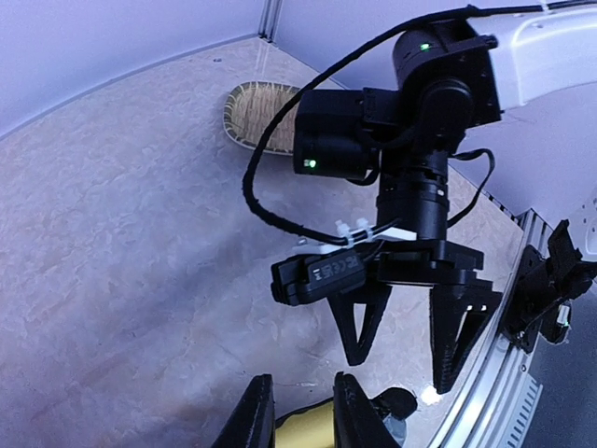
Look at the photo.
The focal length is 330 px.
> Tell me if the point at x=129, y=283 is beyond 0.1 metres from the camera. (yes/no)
yes
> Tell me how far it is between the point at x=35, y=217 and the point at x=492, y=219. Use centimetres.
~68.3 centimetres
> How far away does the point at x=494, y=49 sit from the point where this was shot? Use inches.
Maybe 5.6 inches.
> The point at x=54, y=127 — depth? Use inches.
It's 15.8 inches away.
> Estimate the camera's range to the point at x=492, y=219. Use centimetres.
50.0 centimetres from the camera.
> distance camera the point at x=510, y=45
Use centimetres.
I'd estimate 14.0 centimetres.
